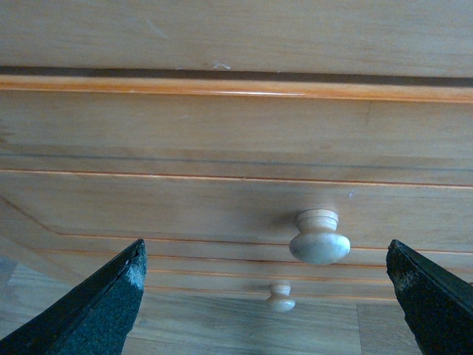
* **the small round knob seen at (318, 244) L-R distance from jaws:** Right by 2.4 centimetres
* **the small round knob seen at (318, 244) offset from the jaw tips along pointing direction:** 1.2 centimetres
